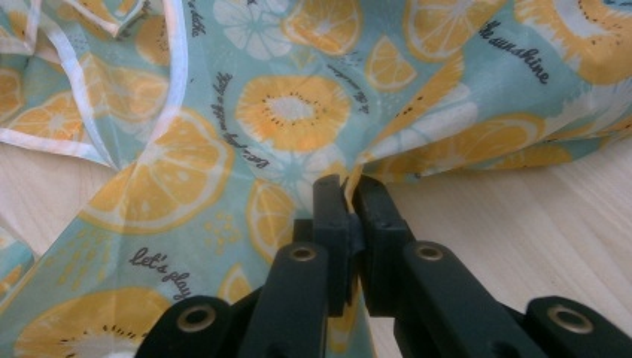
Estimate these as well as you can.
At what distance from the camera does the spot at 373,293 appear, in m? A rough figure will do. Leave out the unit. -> 0.08
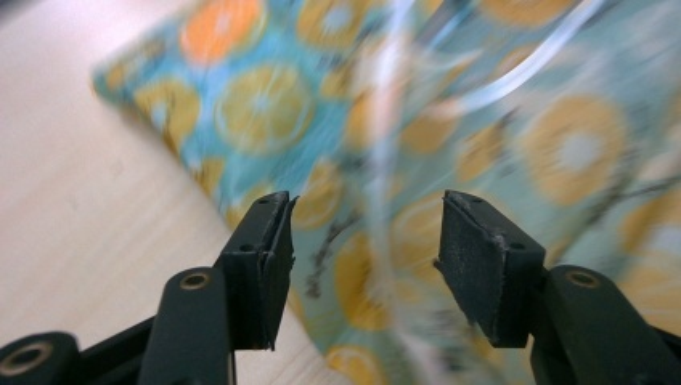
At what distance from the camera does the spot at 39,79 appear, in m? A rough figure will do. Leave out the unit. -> 0.22
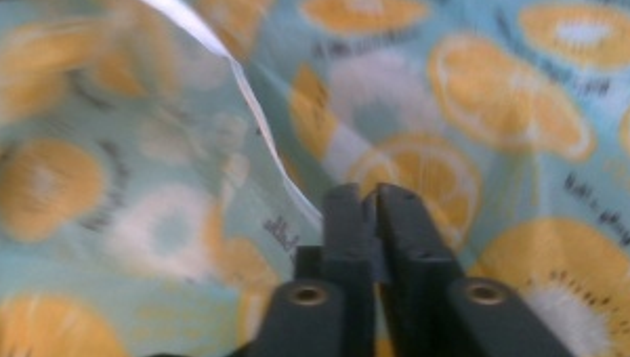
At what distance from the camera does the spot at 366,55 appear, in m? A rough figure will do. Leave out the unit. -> 0.16
